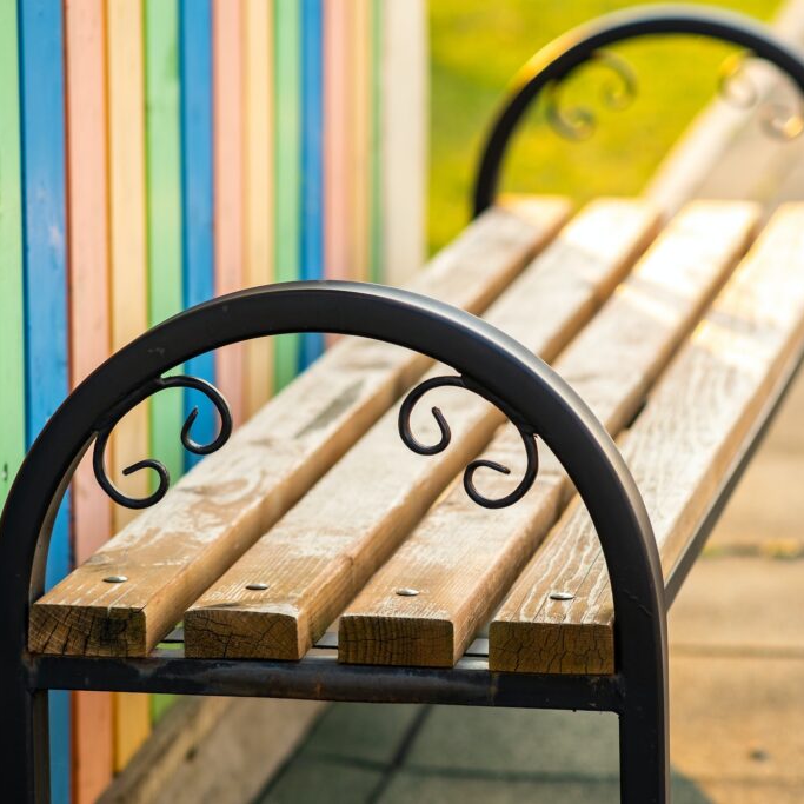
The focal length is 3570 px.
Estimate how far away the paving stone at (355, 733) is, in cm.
606.6
